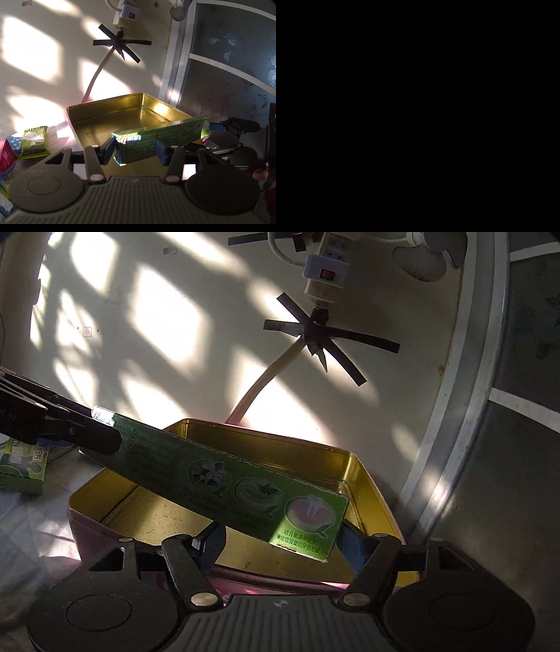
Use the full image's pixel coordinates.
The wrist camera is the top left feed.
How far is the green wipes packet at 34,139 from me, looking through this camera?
25.2 centimetres.
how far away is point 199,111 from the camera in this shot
51.3 centimetres.
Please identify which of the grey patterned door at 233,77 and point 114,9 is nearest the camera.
Point 114,9.
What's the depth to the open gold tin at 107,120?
41.3 centimetres.
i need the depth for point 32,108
30.1 centimetres.
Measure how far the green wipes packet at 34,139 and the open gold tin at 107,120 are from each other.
23.6 centimetres.
